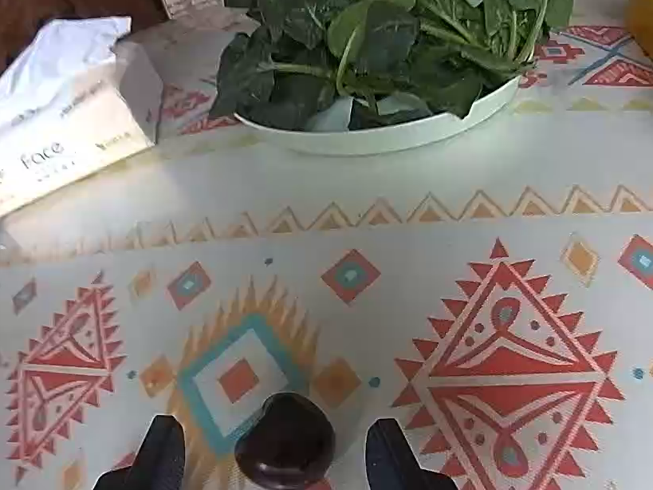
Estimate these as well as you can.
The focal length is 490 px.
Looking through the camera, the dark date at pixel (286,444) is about 130 millimeters away.
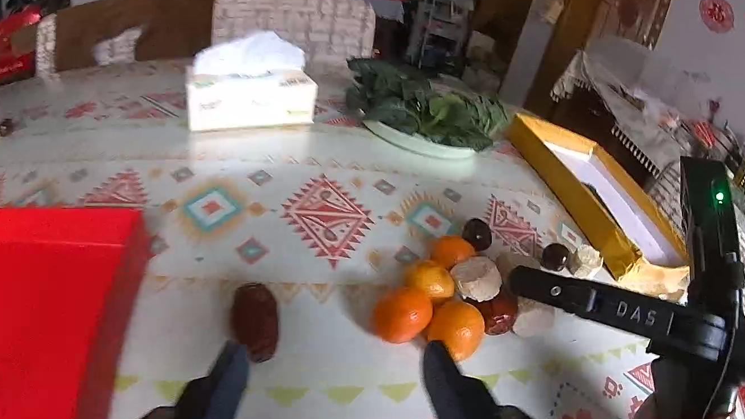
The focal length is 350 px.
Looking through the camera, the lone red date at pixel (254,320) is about 175 millimeters away.
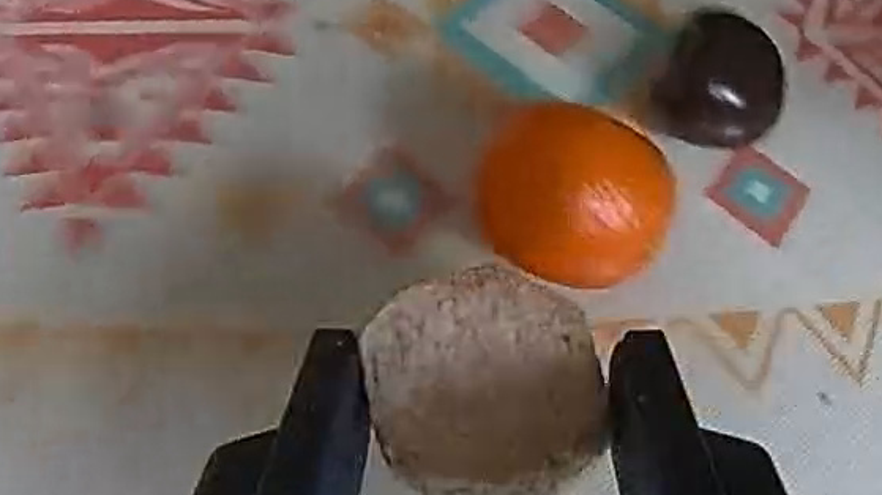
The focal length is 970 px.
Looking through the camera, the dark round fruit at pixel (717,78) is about 178 millimeters away.
